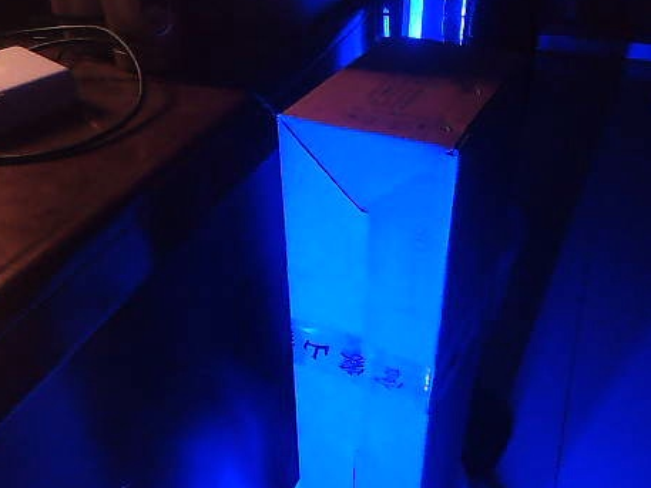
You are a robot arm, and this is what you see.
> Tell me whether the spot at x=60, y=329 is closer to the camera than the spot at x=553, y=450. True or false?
true
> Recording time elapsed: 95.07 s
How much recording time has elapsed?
The elapsed recording time is 95.07 s.
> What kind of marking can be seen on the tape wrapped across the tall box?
Dark printed characters
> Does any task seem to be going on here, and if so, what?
No clear task visible
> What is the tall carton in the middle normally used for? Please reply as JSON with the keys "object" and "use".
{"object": "tall carton", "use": "packing, storing or shipping goods"}
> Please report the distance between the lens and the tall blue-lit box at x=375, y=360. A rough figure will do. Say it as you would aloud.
forty-six centimetres
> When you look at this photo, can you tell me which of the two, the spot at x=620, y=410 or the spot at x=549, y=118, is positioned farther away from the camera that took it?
the spot at x=549, y=118
